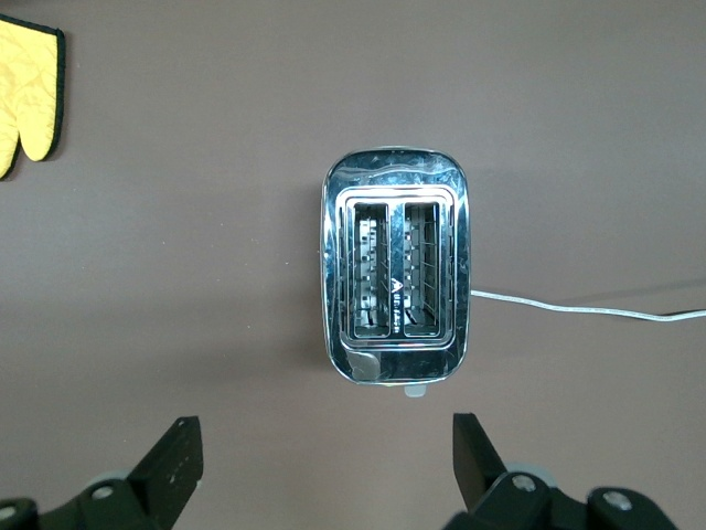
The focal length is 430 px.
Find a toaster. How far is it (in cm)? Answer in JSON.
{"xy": [395, 215], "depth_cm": 44.0}
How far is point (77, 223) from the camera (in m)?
0.615
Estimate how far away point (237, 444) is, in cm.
64.4
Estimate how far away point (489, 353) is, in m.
0.636
